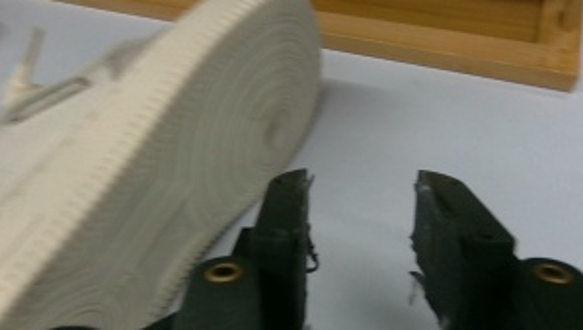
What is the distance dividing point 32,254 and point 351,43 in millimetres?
176

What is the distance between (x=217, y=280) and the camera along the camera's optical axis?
71mm

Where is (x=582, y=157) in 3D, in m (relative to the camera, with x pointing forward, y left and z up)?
(0.163, -0.118, 0.003)

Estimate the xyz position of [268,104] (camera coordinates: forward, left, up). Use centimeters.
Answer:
(15.3, 0.8, 2.1)

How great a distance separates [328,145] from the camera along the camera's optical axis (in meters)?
0.188

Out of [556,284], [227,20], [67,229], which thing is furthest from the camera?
[227,20]

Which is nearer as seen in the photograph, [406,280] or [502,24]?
[406,280]

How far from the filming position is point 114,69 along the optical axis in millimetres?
128

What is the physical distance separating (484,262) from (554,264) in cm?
1.2

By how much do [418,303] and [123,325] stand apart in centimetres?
9.3

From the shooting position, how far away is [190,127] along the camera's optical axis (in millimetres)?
125

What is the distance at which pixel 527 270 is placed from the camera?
67 mm

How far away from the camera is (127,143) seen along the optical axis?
11.2cm

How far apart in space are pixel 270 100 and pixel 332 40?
0.301 feet

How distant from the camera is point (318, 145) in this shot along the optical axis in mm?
189

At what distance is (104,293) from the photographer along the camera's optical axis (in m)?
0.120

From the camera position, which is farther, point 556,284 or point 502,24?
point 502,24

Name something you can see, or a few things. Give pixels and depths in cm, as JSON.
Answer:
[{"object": "sole", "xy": [125, 168], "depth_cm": 11.1}]
